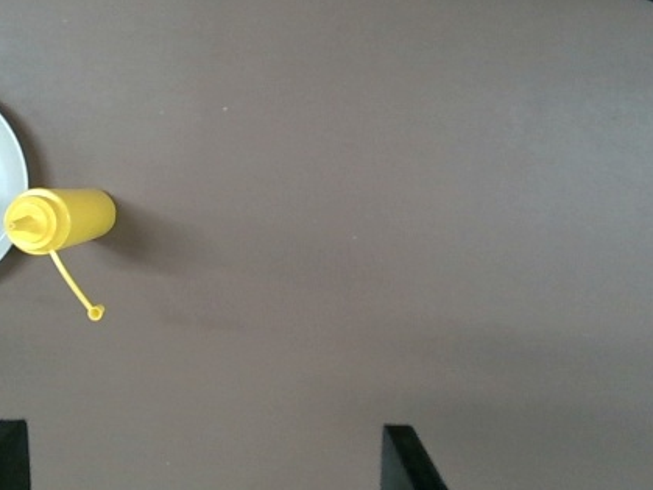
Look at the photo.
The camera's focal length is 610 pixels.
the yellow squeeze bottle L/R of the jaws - Left.
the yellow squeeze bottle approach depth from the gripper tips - 262mm.
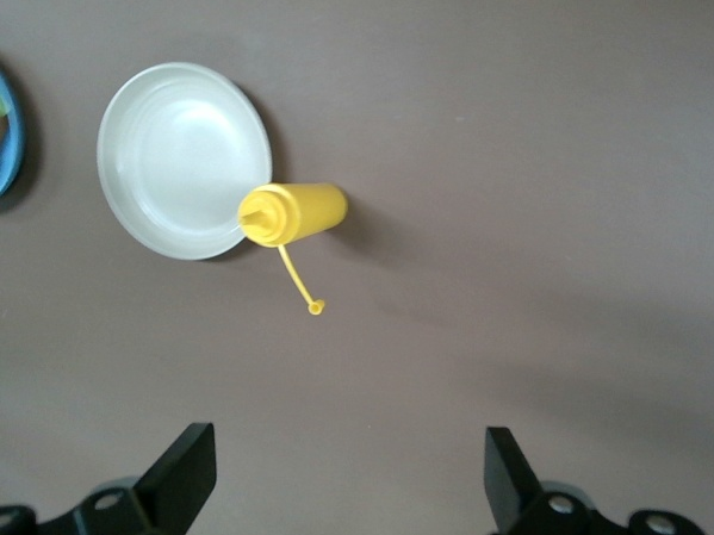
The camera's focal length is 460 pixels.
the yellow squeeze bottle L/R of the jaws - Left.
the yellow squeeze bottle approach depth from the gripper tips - 181mm.
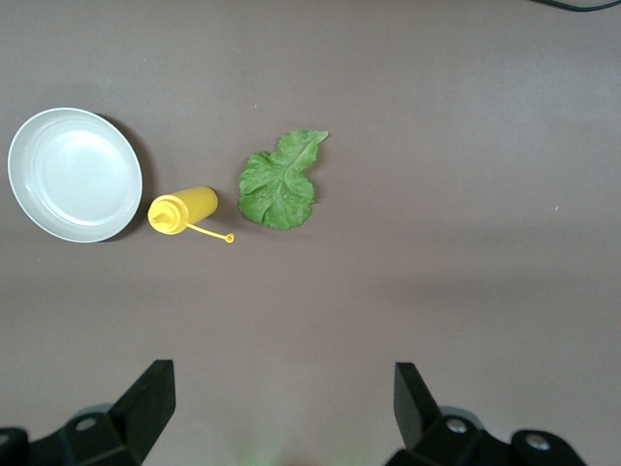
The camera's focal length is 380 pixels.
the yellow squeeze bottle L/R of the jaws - Left.
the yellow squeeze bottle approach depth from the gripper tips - 281mm.
